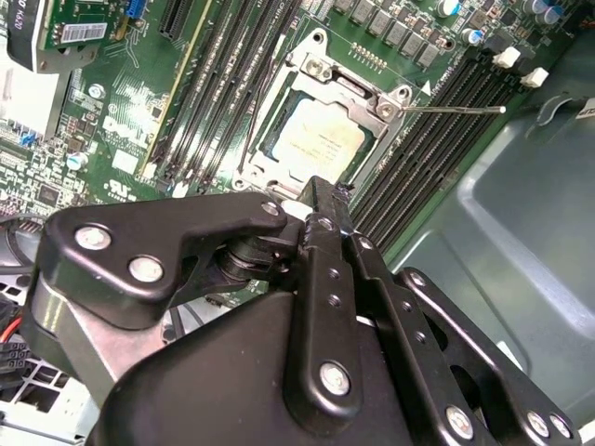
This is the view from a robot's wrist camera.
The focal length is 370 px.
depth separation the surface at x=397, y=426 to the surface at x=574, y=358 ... 6.2 centimeters.
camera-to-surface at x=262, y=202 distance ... 11.4 centimeters.
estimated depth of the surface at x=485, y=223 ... 19.8 centimeters.
